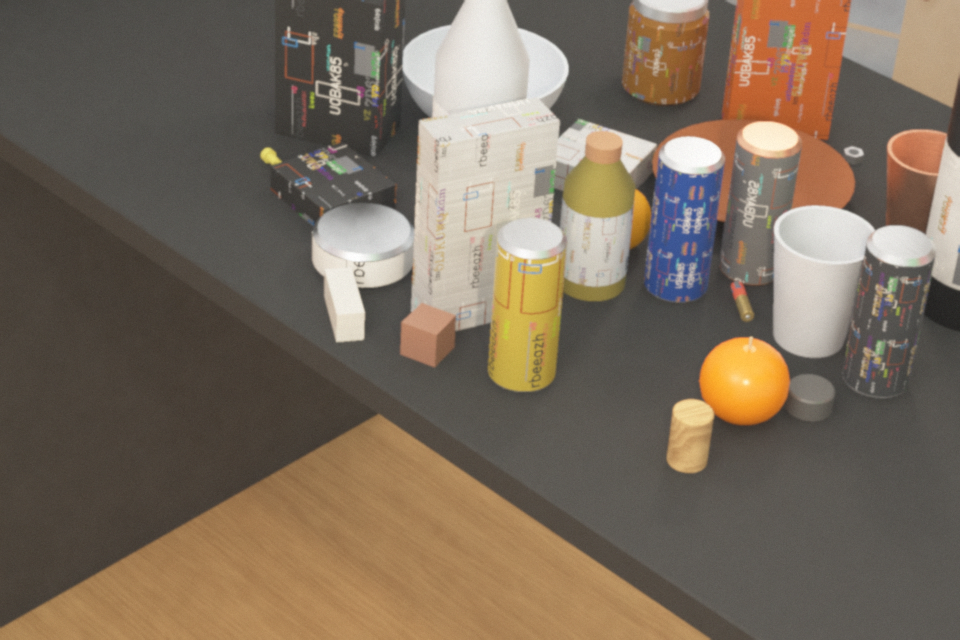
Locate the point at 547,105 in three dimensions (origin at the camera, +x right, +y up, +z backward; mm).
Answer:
(61, 194, -2011)

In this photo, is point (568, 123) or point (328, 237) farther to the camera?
point (568, 123)

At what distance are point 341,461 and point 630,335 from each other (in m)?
1.23

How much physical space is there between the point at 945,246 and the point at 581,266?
296 millimetres

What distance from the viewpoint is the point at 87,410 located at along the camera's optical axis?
2.62 meters

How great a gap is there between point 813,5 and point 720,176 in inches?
11.25

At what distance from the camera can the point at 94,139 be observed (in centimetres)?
200.3

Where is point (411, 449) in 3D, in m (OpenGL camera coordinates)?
(-0.093, -0.175, -3.004)

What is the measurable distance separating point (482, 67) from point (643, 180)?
0.954ft

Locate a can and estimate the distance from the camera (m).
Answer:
(888, 311), 1.699 m

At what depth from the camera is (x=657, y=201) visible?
5.903ft

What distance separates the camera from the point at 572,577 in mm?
2814

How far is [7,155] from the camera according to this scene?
201.2 cm

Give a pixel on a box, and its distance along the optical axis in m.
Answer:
[330, 182], 1.917 m

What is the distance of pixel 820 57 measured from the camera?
2.02 metres

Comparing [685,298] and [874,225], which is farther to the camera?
[874,225]

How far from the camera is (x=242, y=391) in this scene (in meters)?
2.82

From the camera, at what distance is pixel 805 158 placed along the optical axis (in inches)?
79.40
